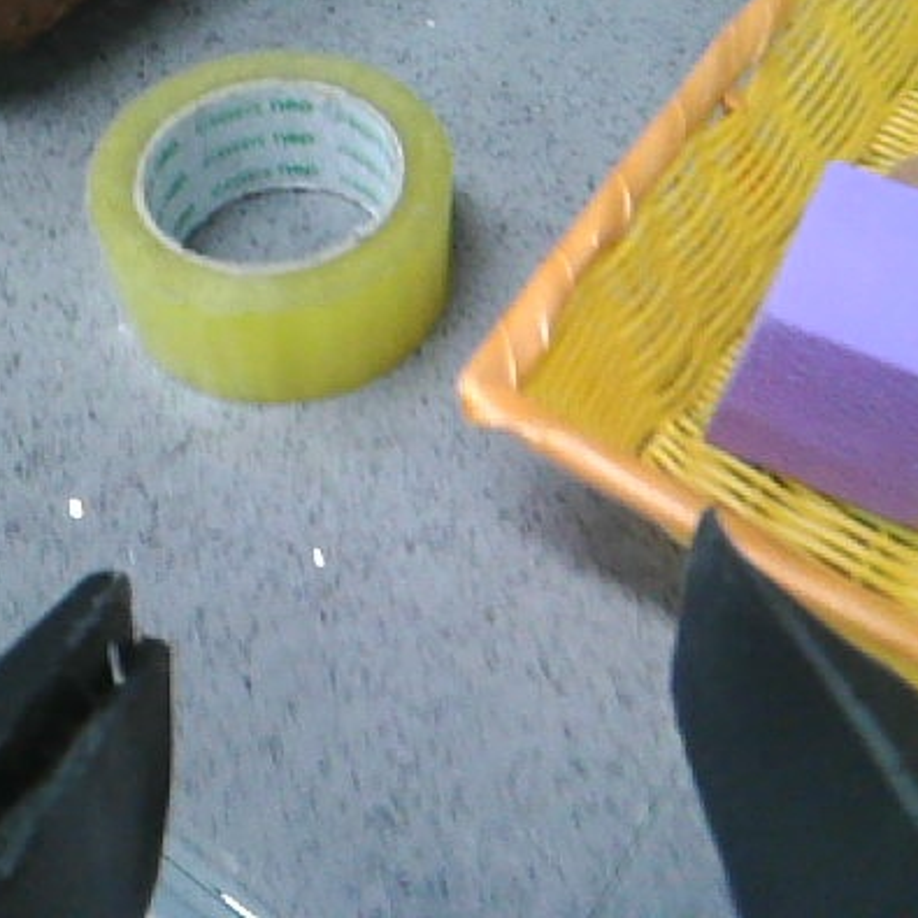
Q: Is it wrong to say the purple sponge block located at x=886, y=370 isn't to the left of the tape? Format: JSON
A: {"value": "no"}
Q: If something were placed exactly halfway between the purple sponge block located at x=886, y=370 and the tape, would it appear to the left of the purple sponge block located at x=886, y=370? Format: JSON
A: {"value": "yes"}
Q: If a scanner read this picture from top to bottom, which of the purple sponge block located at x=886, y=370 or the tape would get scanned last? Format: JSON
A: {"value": "the purple sponge block"}
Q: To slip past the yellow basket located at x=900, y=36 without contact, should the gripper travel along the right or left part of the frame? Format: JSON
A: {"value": "left"}
